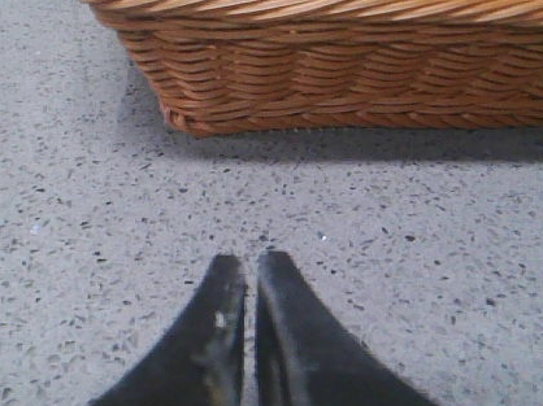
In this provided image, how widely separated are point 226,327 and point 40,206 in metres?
0.131

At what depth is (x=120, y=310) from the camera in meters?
0.169

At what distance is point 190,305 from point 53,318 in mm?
87

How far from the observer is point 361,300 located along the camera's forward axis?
0.178 metres

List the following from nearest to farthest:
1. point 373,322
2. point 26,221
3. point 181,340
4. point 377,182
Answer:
1. point 181,340
2. point 373,322
3. point 26,221
4. point 377,182

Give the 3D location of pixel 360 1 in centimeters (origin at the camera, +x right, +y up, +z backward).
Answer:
(2.5, 5.6, -17.6)

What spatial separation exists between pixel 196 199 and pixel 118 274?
3.9cm

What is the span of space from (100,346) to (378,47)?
0.389 ft

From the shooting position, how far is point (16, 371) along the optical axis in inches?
6.04

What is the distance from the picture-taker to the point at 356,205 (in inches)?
8.22

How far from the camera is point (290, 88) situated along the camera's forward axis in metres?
0.214

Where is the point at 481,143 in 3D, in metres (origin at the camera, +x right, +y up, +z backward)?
(0.078, 0.023, -0.242)

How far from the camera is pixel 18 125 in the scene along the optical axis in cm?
23.2

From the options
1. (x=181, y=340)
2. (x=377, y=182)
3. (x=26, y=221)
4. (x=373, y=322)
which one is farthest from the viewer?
(x=377, y=182)

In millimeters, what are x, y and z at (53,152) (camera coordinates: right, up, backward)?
(-76, 18, -220)

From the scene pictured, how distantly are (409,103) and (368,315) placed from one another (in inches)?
3.47

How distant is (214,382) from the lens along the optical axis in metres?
0.072

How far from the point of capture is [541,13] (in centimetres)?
18.1

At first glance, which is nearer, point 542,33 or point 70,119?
point 542,33

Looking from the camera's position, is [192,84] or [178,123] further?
[178,123]

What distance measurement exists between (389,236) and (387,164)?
0.124 ft

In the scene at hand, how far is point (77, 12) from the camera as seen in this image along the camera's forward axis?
0.312m

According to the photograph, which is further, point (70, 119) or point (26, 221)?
point (70, 119)
